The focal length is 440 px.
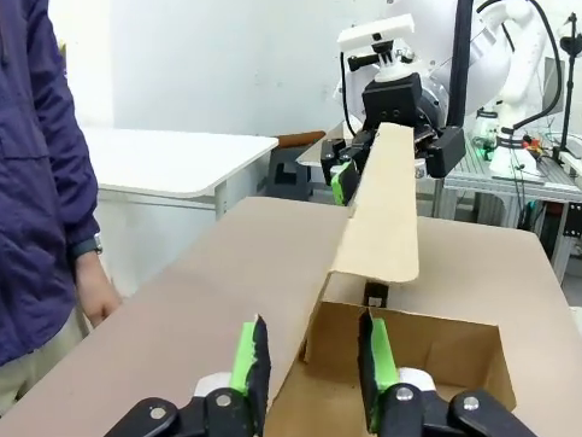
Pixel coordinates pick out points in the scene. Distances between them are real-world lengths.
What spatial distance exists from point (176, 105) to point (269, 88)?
3.481ft

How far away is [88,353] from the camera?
442 mm

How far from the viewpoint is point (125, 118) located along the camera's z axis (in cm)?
190.0

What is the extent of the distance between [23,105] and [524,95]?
161.3 cm

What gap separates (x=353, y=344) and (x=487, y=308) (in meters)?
0.237

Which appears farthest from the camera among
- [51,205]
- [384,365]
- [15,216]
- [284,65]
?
[284,65]

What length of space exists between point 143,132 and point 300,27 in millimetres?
1852

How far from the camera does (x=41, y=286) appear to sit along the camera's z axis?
442 mm

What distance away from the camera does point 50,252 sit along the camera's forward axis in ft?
1.523

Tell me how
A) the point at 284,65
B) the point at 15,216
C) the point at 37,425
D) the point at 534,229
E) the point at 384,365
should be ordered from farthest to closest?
the point at 284,65 > the point at 534,229 > the point at 15,216 > the point at 37,425 > the point at 384,365

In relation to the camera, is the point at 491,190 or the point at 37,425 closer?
the point at 37,425

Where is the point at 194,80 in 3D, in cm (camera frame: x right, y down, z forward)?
(-55.7, -79.8, 240.7)

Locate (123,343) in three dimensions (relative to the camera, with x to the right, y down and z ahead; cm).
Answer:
(-19.1, 14.3, 46.3)

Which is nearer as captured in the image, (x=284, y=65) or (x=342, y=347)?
(x=342, y=347)

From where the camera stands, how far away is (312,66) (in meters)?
3.023

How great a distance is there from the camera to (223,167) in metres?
1.098

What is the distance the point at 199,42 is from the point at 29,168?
86.58 inches

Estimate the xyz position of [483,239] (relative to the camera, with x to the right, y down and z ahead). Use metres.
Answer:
(0.342, 0.038, 0.725)

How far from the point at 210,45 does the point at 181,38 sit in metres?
0.317

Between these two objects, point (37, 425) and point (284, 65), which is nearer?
point (37, 425)

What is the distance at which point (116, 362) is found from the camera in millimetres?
433

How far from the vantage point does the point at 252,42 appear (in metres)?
3.031

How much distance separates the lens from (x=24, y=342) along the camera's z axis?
1.379 feet
